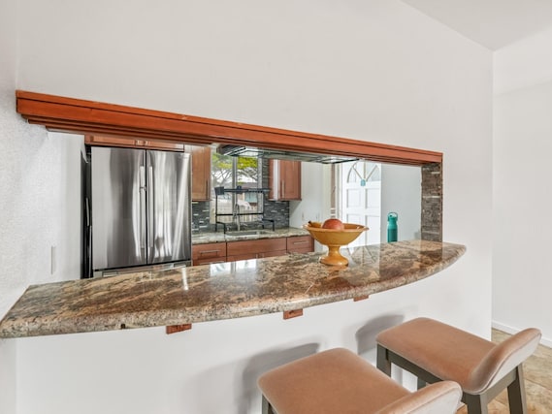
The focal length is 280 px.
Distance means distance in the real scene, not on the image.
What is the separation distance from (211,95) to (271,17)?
17.7 inches

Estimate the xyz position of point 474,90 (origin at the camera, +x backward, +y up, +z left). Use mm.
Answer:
(-2005, 835, -1426)

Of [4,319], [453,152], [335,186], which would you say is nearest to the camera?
[4,319]

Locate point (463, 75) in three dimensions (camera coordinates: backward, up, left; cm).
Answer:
(-193, 91, -129)

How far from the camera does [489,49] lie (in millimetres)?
2082

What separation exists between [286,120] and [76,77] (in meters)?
0.74

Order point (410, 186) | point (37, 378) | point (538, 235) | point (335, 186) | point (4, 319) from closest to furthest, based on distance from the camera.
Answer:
1. point (4, 319)
2. point (37, 378)
3. point (410, 186)
4. point (538, 235)
5. point (335, 186)

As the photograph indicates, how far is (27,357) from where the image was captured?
86cm

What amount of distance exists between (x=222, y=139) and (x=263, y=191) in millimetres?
2894

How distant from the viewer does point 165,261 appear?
9.13 ft

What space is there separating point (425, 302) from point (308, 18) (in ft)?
5.66

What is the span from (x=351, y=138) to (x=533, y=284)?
2820 millimetres

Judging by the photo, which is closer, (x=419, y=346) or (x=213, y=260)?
(x=419, y=346)

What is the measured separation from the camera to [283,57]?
120 cm

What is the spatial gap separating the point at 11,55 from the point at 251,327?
117 centimetres

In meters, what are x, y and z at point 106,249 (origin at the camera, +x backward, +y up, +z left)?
(-2.50, -0.38, 1.50)

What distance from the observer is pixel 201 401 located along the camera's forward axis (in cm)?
110

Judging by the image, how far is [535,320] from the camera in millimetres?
2779

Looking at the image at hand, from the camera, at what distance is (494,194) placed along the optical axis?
3038mm

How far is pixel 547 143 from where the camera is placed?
2644 millimetres

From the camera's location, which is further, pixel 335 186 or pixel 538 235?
pixel 335 186

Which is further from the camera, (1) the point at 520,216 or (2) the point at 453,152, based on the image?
(1) the point at 520,216

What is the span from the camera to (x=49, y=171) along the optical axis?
1.11 meters
